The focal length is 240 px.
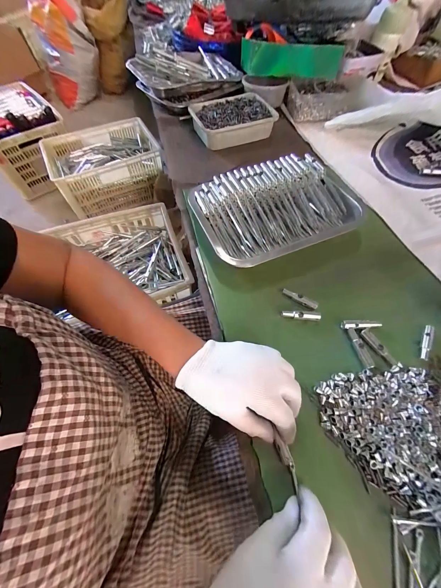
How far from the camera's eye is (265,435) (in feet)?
0.800

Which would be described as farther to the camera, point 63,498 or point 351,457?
point 351,457

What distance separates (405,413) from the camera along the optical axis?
0.864 ft

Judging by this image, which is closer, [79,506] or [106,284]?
[79,506]

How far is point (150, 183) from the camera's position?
113.0cm

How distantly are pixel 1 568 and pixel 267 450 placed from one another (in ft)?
0.709

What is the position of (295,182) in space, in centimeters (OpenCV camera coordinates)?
(12.9, -19.0, 40.3)

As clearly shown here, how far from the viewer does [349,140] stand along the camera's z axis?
1.732ft

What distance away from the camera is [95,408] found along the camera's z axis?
0.632 feet

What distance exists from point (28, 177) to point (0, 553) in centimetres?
143.3

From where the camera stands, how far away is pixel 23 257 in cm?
24.3

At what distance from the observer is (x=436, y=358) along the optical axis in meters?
0.297

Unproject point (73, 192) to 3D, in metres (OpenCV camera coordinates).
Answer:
(-0.609, -0.421, 0.976)

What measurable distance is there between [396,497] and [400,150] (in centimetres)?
61.8

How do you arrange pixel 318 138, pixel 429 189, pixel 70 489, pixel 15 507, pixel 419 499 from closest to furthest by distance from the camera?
pixel 15 507
pixel 70 489
pixel 419 499
pixel 429 189
pixel 318 138

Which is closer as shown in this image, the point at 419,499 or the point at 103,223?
the point at 419,499

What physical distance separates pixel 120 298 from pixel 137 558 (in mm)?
334

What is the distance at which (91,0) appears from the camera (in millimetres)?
1312

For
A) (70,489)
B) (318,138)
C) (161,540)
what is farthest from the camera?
(318,138)

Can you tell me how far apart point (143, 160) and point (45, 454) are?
46.25 inches

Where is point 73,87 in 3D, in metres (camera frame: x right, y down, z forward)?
(-0.948, -1.337, 1.524)

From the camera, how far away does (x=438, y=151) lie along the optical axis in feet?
1.682

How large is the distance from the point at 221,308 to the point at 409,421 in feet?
0.845
